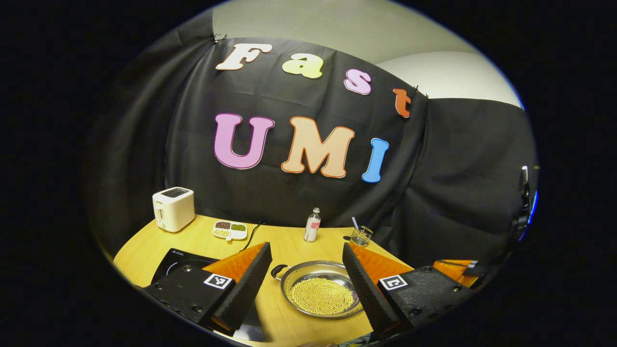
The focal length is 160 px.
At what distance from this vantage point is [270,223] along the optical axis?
0.748m

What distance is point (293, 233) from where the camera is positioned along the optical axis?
0.704 m

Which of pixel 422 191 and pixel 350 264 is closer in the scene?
pixel 350 264

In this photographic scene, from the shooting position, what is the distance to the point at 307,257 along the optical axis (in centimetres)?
52.1

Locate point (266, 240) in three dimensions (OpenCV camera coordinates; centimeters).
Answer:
(-17.9, 30.5, 58.3)

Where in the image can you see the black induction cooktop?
(179, 259)

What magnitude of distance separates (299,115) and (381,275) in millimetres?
687

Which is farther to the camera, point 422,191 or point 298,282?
point 422,191

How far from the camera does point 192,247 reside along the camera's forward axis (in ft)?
1.235

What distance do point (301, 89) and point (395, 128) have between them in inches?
21.92

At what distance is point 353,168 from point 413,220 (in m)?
0.533

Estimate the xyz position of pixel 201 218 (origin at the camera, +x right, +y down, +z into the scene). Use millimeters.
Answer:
(-522, 227, 592)

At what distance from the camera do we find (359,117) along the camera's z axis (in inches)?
27.30

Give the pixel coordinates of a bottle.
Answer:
[312, 225]

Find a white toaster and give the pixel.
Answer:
(173,208)

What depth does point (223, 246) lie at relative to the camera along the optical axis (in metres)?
0.457

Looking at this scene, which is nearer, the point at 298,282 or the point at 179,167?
the point at 298,282

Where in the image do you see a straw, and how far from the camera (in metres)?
(355, 223), 0.702 metres

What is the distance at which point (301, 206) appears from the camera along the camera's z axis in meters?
0.758

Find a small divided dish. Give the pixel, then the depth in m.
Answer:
(230, 230), 0.566 m

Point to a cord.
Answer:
(253, 231)

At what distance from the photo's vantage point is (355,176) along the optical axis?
2.511 ft

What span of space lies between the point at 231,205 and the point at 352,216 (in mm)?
663
